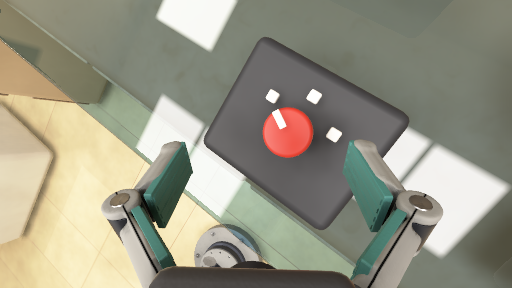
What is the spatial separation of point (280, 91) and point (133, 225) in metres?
0.190

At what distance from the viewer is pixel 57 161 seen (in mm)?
1481

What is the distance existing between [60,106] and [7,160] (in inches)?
16.22

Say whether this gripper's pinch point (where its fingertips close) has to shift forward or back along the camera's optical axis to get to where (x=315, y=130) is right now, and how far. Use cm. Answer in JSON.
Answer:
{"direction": "forward", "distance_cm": 9.0}

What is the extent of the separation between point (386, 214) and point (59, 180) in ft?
6.483

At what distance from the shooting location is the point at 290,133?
20.5 cm

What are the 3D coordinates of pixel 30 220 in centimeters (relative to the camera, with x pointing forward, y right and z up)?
(160.7, -165.3, -56.1)

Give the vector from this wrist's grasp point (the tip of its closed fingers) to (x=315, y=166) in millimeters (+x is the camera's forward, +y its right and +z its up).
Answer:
(93, 56, -16)

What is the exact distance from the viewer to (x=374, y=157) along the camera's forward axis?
4.33 inches

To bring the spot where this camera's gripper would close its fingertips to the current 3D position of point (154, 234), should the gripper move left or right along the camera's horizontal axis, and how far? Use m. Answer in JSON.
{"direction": "left", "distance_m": 0.043}

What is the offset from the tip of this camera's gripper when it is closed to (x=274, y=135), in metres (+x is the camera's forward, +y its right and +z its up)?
(0.073, 0.012, 0.016)

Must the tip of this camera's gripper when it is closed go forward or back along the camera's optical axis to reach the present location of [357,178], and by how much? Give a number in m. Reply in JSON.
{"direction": "back", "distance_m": 0.020}

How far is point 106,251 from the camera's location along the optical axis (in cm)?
139.2

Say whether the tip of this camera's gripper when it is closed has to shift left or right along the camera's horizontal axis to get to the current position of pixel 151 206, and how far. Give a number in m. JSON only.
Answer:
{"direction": "left", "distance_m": 0.054}

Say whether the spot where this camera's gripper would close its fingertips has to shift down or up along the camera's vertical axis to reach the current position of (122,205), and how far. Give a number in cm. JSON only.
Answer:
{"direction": "down", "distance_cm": 1.8}

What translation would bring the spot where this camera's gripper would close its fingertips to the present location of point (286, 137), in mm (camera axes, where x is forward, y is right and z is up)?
(70, 23, 14)

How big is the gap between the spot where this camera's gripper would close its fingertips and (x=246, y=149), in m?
0.116

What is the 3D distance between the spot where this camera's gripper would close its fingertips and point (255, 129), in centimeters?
11.3

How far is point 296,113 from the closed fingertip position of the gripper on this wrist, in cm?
8.1

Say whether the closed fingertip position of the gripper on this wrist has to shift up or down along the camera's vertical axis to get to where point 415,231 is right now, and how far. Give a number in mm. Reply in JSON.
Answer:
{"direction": "down", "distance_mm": 26}
